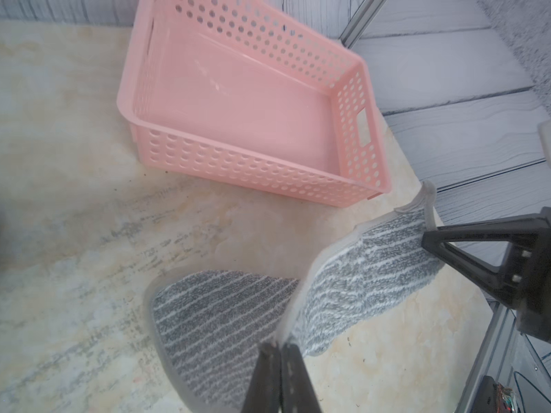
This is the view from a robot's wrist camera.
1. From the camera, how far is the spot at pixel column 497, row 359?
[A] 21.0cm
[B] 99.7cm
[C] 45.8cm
[C] 45.8cm
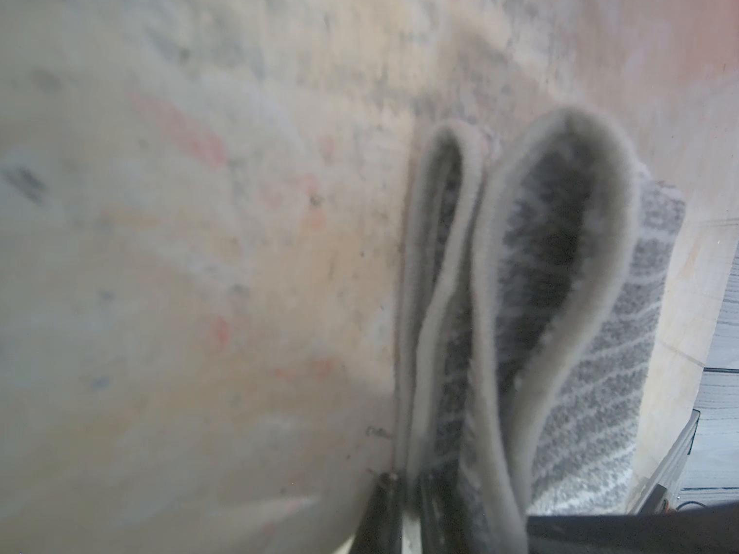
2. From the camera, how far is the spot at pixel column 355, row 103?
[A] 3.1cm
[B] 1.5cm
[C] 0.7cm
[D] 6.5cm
[D] 6.5cm
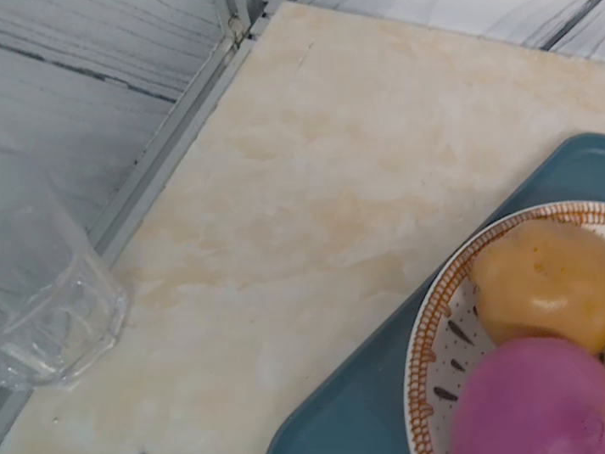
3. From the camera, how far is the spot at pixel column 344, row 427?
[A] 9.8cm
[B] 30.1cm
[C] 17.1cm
[B] 30.1cm
